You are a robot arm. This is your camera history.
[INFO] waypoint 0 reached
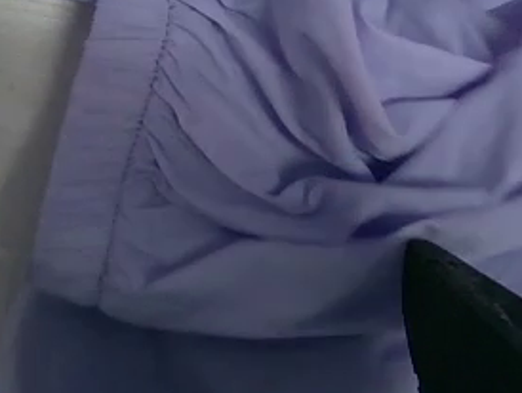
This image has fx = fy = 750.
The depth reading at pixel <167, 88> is 140 mm.
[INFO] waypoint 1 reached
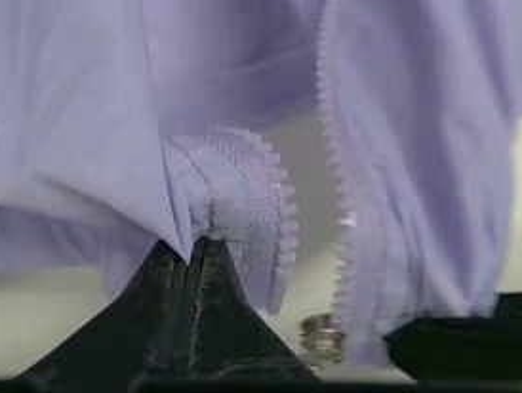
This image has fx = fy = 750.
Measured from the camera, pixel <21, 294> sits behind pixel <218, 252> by 148 mm.
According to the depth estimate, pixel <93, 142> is 179 mm from the camera.
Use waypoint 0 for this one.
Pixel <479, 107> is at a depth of 149 mm.
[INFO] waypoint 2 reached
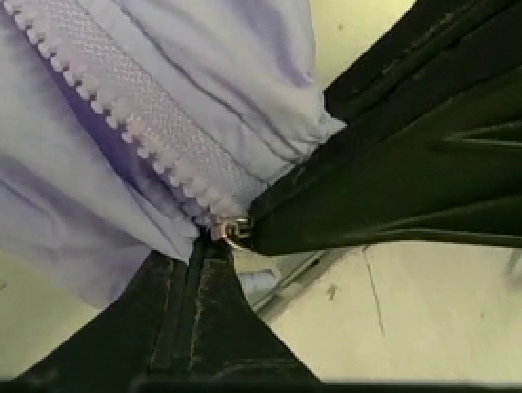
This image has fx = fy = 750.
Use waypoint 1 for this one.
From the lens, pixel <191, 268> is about 127 mm away.
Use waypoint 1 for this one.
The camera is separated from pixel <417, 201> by 181 mm.
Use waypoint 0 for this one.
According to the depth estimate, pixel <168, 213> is 145 mm from the camera.
